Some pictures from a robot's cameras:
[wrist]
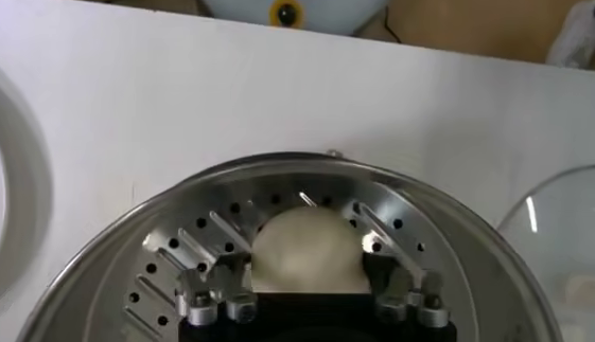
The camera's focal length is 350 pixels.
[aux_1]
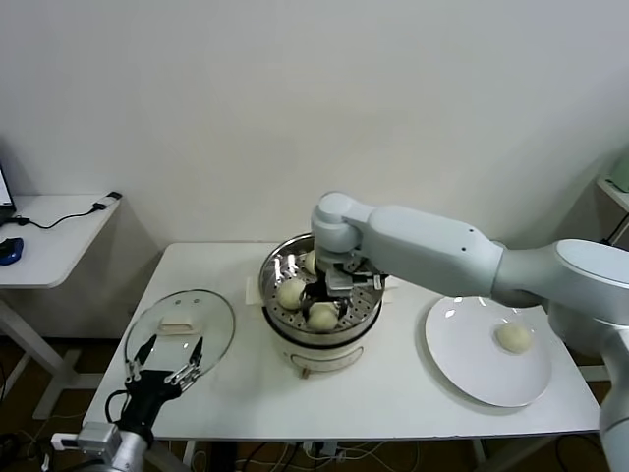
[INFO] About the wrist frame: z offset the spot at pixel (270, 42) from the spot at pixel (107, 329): 15.6cm.
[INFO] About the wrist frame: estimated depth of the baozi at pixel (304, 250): 22.7cm.
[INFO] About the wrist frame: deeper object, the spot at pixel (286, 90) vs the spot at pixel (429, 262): The spot at pixel (286, 90).
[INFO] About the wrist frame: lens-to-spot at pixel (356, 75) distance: 39.4cm.
